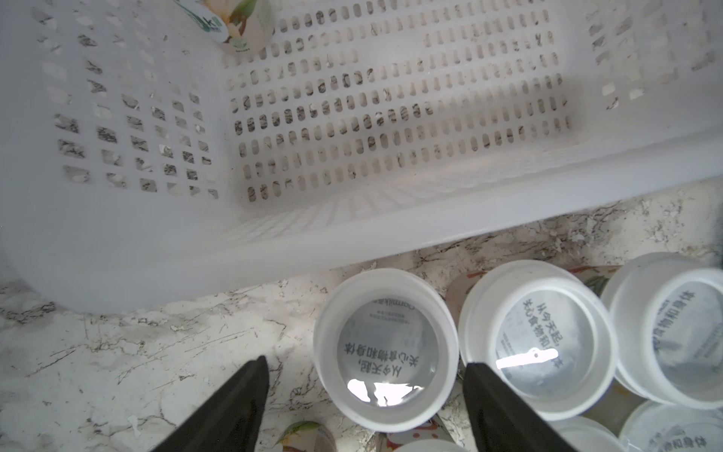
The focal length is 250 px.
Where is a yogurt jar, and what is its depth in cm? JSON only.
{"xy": [385, 335], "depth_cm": 12.5}
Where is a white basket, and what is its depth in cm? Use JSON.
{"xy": [412, 124], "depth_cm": 19.3}
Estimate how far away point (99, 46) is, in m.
0.12
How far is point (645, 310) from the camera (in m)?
0.12
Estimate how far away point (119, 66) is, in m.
0.13
